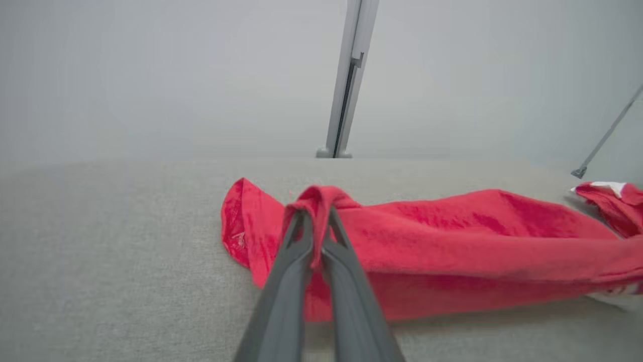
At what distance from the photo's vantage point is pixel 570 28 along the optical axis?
0.627m

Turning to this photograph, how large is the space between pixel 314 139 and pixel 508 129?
0.646 meters

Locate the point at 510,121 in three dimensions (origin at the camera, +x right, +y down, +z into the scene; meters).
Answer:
(0.611, -0.234, 0.779)

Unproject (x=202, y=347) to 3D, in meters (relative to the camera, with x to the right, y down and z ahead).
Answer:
(-0.078, 0.102, 0.160)

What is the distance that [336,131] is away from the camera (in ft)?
2.381

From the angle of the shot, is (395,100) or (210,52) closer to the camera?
(210,52)

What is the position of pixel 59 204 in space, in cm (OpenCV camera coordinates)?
(-28.6, 1.2, 25.6)

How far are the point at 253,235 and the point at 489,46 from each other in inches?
30.62

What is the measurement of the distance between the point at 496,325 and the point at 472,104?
0.717 meters

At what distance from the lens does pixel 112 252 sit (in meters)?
0.211

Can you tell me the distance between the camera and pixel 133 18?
484 millimetres

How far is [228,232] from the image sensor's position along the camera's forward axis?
226 millimetres

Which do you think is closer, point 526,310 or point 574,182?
point 526,310

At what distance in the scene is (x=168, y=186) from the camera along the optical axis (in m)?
0.301

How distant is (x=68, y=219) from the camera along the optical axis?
0.238m

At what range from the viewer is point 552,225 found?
26.0 centimetres

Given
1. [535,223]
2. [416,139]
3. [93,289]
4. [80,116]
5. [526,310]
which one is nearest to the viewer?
[93,289]

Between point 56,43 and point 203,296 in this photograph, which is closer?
point 203,296

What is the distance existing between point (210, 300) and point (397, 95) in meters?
0.666

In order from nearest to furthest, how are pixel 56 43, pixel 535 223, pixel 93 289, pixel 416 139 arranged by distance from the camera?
pixel 93 289, pixel 535 223, pixel 56 43, pixel 416 139

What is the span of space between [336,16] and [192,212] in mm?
540

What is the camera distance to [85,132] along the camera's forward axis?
23.33 inches

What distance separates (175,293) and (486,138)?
37.01 inches
